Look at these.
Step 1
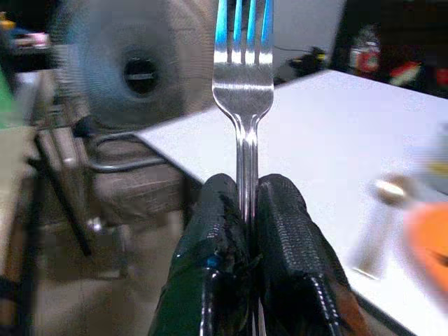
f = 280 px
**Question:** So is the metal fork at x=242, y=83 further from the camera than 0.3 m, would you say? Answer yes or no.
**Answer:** no

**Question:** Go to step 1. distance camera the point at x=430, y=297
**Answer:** 0.257 m

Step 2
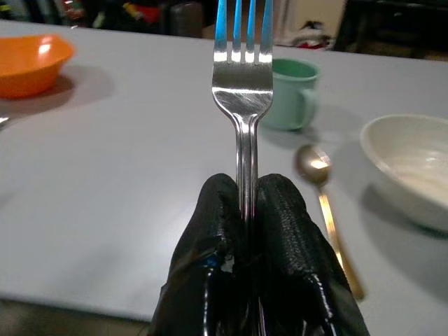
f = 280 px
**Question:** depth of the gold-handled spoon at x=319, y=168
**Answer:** 0.311 m

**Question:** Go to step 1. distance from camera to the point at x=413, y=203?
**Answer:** 0.361 m

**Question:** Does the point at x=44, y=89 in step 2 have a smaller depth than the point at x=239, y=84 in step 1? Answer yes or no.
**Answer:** no

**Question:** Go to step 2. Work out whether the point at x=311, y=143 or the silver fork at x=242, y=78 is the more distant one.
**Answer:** the point at x=311, y=143

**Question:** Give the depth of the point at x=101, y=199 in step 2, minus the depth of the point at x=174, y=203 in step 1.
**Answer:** -0.587 m

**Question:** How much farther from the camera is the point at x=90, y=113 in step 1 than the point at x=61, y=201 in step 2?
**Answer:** 0.559 m

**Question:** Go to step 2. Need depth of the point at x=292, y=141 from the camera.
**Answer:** 0.372 m

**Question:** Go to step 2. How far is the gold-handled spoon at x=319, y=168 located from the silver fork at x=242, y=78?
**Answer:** 0.217 m

